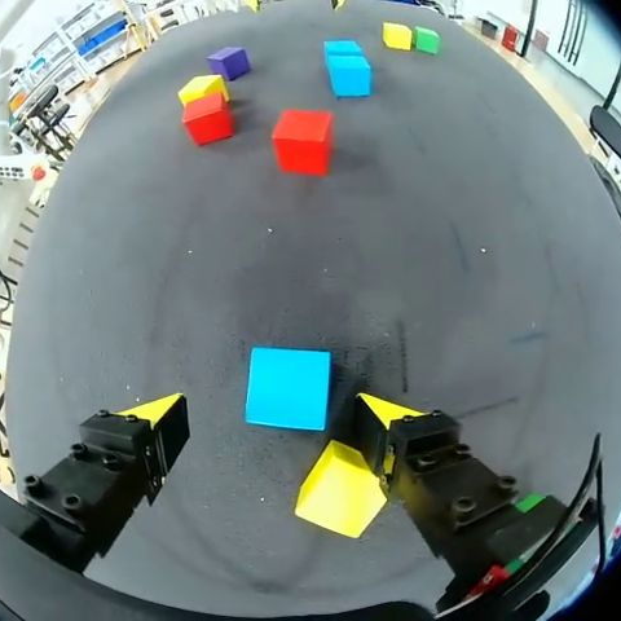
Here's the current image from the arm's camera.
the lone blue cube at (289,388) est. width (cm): 3.0
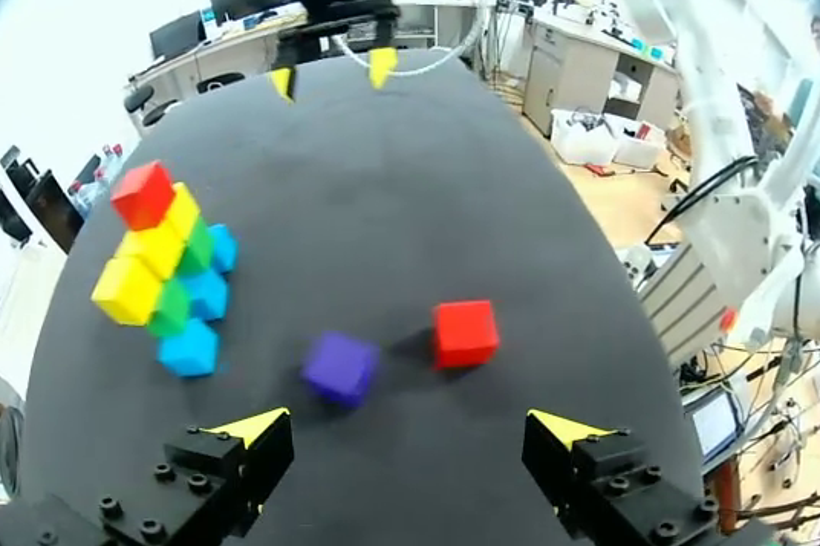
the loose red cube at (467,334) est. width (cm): 3.6
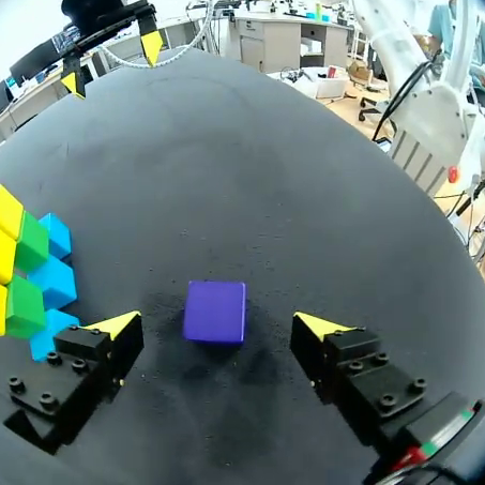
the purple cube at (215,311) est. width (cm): 3.0
